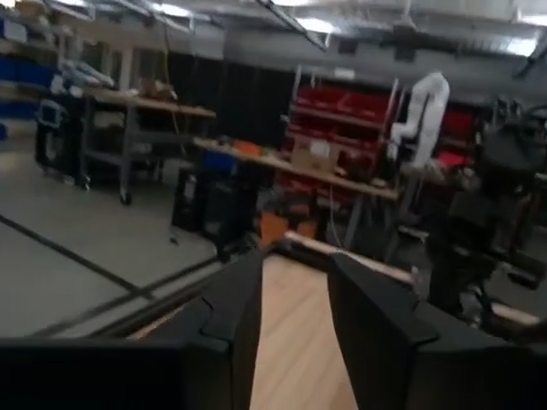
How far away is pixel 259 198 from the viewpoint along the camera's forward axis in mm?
3561

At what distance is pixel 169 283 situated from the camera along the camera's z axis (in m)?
2.386

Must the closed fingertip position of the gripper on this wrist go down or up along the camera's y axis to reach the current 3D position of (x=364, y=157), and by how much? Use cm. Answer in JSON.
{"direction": "up", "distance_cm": 40.6}

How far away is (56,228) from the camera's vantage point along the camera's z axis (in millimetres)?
2799

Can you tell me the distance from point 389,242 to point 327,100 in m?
1.595

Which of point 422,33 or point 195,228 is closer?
point 195,228

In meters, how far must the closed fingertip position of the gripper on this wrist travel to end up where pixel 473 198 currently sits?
0.424

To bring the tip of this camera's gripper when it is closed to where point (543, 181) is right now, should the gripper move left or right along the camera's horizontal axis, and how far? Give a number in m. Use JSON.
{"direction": "right", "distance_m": 0.302}

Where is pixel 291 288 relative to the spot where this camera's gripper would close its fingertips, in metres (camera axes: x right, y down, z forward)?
(0.024, 0.136, 0.576)

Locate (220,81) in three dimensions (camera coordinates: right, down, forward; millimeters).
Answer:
(-641, -1487, 4444)

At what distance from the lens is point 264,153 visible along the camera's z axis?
327.3cm

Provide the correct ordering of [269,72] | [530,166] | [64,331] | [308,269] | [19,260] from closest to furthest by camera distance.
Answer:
1. [530,166]
2. [308,269]
3. [64,331]
4. [19,260]
5. [269,72]

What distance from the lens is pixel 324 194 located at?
3.376m

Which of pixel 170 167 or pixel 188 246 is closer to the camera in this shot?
pixel 188 246

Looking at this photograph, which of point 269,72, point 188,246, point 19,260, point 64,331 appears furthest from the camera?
point 269,72

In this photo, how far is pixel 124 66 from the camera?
456.9 cm

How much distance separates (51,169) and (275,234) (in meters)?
2.706

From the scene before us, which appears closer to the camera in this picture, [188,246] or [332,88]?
[188,246]

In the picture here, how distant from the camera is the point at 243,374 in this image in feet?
0.256

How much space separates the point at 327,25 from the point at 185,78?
1808 millimetres

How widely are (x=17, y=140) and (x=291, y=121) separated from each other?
11.459ft

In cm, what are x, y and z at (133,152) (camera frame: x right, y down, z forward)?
(-144.0, -54.5, 377.8)

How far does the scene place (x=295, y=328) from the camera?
0.559m

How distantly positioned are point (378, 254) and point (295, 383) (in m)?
2.770

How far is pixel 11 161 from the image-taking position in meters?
4.250

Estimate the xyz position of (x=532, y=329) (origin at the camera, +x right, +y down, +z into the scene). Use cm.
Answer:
(46.2, 22.3, 65.6)

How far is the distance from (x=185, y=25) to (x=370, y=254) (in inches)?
143.84
